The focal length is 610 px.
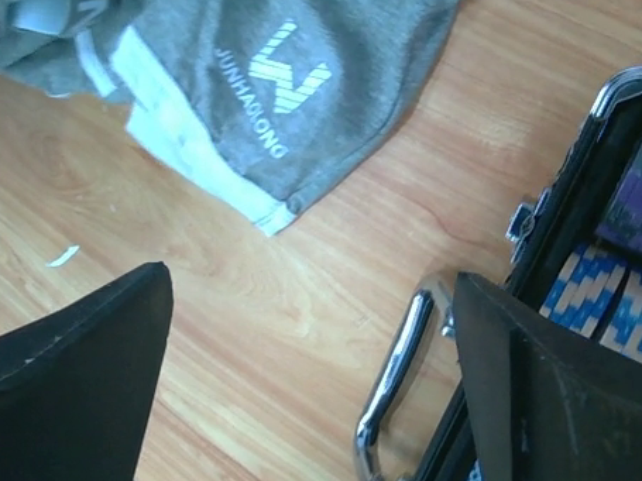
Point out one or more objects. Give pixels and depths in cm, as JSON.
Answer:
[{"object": "underwear", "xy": [306, 55], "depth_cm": 23.8}]

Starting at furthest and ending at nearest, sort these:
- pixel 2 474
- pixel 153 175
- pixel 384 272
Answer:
pixel 153 175, pixel 384 272, pixel 2 474

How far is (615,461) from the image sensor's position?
0.211ft

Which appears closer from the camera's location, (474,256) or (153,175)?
(474,256)

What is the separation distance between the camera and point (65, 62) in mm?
298

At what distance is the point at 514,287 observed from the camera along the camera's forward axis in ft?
0.67

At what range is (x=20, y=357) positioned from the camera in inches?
3.53

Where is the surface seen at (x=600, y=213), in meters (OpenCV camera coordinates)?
(0.088, -0.009, 0.188)

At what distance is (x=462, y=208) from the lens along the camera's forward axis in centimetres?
24.6

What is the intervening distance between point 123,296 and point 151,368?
0.079ft

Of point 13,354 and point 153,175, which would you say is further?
point 153,175

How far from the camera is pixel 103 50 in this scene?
285 millimetres

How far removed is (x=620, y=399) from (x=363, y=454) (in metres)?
0.23

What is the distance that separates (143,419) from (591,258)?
142mm

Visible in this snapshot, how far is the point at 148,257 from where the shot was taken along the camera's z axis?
1.093 feet

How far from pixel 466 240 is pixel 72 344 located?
7.17 inches

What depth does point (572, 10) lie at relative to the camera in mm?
208

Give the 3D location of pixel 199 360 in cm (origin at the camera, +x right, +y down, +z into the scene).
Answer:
(-6.6, 6.5, 33.4)
